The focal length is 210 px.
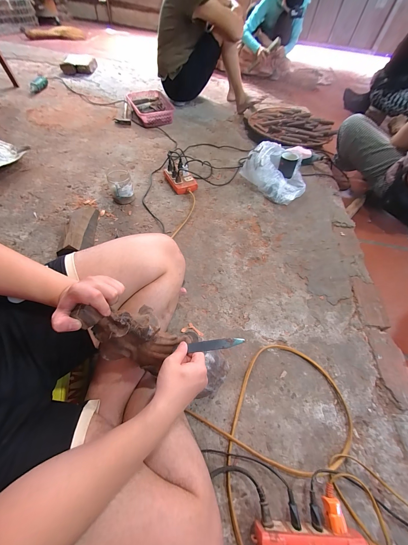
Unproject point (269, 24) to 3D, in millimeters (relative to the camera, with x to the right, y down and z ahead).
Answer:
(463, -1746, 1501)

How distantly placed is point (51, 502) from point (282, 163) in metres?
1.192

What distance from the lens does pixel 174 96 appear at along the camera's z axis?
1315 mm

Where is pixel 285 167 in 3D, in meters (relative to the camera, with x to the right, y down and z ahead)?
(0.379, -0.488, 0.989)

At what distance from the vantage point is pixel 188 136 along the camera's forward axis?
1227 millimetres

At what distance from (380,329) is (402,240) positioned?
21.23 inches

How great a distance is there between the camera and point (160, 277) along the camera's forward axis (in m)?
0.464

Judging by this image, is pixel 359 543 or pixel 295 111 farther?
pixel 295 111

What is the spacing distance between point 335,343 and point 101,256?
2.186 feet

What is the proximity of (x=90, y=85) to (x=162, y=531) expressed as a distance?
2.047 metres

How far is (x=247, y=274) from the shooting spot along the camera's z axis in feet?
2.473

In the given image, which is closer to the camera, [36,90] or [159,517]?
[159,517]

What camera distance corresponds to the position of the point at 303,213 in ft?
2.991

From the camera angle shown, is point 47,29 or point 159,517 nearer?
point 159,517

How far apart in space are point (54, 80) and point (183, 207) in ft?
4.386

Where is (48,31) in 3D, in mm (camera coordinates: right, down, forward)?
(-1216, -1873, 1658)

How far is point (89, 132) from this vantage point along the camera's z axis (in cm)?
117.2

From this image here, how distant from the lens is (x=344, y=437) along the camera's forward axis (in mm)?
499

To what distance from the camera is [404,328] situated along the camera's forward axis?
727 mm

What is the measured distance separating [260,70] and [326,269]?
6.024 ft

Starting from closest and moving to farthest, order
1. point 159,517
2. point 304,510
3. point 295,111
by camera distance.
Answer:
point 159,517 → point 304,510 → point 295,111

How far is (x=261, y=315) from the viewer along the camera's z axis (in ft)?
2.212

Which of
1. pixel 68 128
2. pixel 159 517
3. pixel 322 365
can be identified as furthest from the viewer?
pixel 68 128
